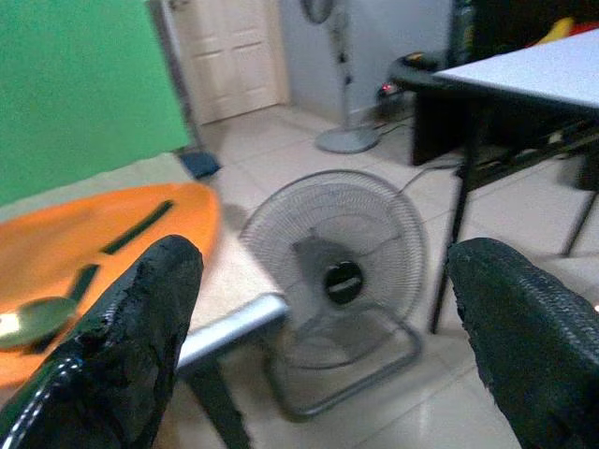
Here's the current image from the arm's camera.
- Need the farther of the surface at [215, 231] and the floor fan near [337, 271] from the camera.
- Farther: the floor fan near [337, 271]
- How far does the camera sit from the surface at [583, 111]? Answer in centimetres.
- Depth: 46.8 centimetres.
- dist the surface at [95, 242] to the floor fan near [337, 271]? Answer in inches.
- It's about 19.6 inches.
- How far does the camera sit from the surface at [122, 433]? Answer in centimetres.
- It's roughly 6.3 centimetres from the lens.
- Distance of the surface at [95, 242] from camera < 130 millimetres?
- no
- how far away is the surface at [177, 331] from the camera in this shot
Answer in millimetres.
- I'd estimate 82 millimetres.
